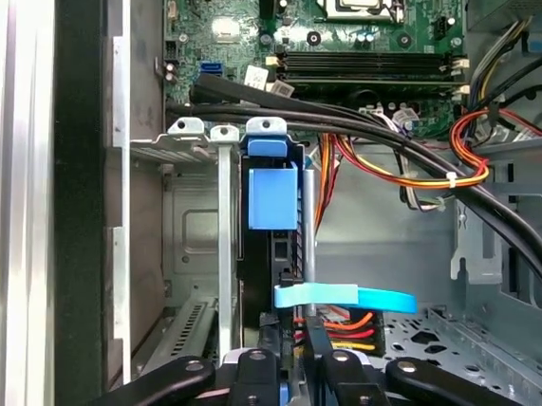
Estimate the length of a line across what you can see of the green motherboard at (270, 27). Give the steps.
Real span ≈ 24.7 cm
Edge pixels: (164, 27), (462, 27)
Span in the image = 462 - 164 = 298 px
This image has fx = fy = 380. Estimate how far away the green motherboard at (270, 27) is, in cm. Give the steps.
Depth = focal length * real span / span in the image = 380 * 24.7 / 298 = 31.5 cm
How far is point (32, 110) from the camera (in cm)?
31.2
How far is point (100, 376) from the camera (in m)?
0.14
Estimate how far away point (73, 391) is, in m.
0.14
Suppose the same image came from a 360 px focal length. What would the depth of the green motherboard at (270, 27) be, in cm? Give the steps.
Depth = focal length * real span / span in the image = 360 * 24.7 / 298 = 29.8 cm
